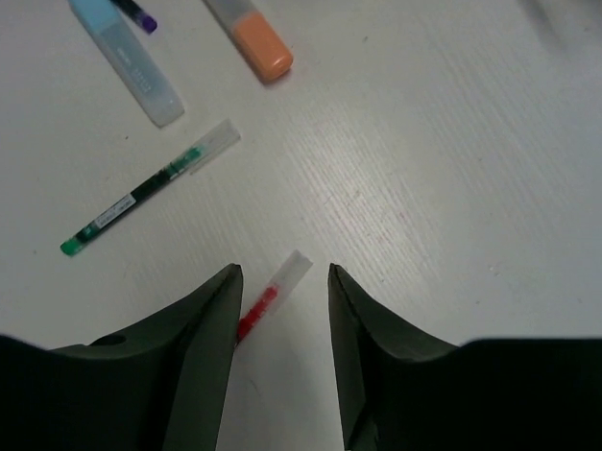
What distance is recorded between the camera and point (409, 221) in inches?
10.06

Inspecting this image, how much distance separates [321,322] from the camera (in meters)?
0.248

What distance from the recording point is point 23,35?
0.888 feet

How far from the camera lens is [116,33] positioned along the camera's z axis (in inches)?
10.00

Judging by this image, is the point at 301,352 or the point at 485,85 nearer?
the point at 301,352

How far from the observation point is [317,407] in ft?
0.794

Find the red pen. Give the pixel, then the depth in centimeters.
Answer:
[269, 301], 24.9 centimeters

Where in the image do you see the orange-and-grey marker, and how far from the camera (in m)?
(252, 36), 0.252 m

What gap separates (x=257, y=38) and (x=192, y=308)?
21.3 cm

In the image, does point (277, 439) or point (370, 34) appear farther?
point (370, 34)

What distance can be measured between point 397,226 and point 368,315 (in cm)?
17.0

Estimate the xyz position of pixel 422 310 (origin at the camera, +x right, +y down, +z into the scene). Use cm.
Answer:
(8.1, 5.7, 24.9)

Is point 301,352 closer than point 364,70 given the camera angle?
Yes

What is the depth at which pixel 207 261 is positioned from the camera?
25.3 centimetres

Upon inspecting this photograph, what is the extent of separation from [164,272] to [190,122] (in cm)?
10.6

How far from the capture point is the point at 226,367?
0.120 meters

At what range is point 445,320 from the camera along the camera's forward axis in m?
0.248

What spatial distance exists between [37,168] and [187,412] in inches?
10.03

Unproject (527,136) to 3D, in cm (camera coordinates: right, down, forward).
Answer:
(15.9, -6.2, 26.2)
